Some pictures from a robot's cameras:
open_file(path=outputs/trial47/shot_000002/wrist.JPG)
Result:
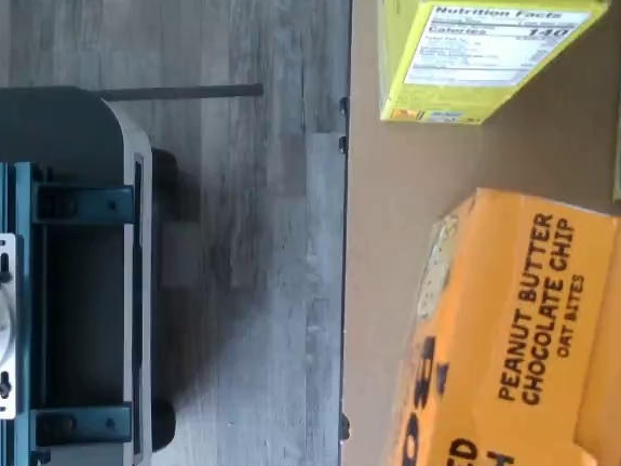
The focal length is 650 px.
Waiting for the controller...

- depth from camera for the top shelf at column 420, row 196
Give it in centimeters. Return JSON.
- {"answer_cm": 31.3}
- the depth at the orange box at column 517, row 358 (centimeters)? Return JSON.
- {"answer_cm": 15.9}
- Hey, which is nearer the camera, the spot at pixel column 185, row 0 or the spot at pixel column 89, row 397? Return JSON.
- {"answer": "spot at pixel column 89, row 397"}
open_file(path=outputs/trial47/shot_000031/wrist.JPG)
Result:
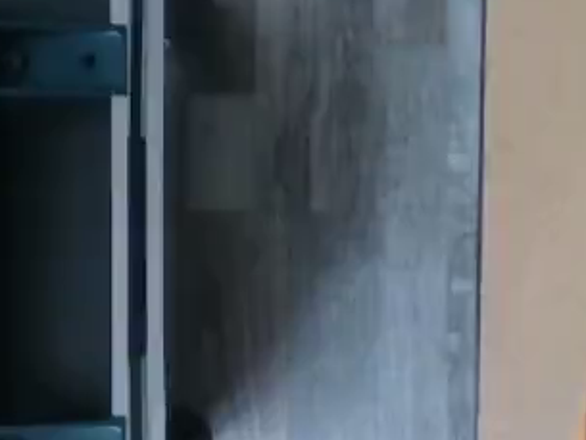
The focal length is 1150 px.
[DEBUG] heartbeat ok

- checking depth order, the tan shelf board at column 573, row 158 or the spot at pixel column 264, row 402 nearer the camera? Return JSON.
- {"answer": "tan shelf board at column 573, row 158"}
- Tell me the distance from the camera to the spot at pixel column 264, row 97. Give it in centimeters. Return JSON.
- {"answer_cm": 105.6}
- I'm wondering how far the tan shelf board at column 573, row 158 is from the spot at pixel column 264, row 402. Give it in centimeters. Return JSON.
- {"answer_cm": 80.6}
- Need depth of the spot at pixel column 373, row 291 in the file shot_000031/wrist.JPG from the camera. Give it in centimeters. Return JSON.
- {"answer_cm": 103.6}
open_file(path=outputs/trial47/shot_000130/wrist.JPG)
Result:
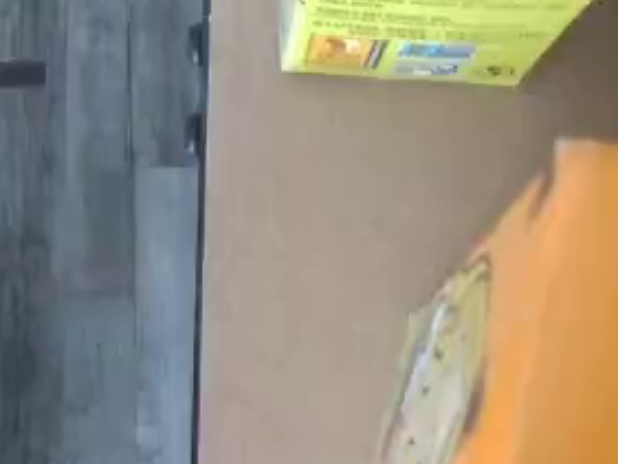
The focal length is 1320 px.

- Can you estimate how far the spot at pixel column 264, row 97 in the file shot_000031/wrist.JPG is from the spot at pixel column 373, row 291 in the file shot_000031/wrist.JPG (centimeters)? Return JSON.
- {"answer_cm": 20.2}
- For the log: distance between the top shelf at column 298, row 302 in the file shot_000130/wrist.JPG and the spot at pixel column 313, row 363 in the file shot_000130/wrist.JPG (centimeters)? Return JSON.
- {"answer_cm": 1.3}
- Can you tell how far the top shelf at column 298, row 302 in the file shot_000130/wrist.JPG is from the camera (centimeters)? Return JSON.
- {"answer_cm": 26.5}
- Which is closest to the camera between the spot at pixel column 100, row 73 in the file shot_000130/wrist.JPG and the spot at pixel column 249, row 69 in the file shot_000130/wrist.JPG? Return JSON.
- {"answer": "spot at pixel column 249, row 69 in the file shot_000130/wrist.JPG"}
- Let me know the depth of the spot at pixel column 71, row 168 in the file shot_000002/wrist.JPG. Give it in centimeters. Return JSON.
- {"answer_cm": 73.9}
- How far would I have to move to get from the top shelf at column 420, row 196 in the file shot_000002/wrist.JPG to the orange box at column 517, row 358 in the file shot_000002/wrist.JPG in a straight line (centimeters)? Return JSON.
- {"answer_cm": 16.1}
